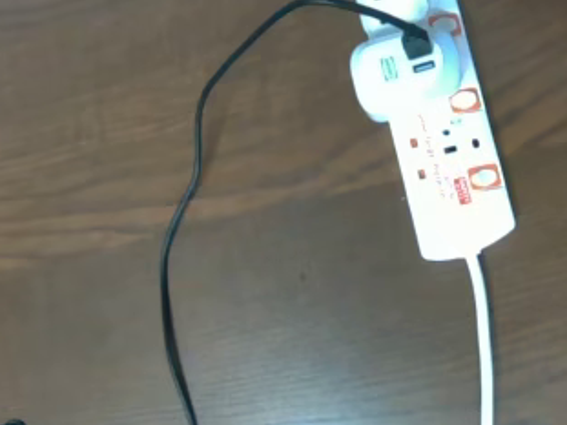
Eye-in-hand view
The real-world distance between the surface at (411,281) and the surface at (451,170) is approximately 84 mm.
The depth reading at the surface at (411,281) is 417 mm.
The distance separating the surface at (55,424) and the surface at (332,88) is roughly 344 mm.
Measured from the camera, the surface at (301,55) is 454 mm away.
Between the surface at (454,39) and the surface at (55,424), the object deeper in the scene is the surface at (55,424).
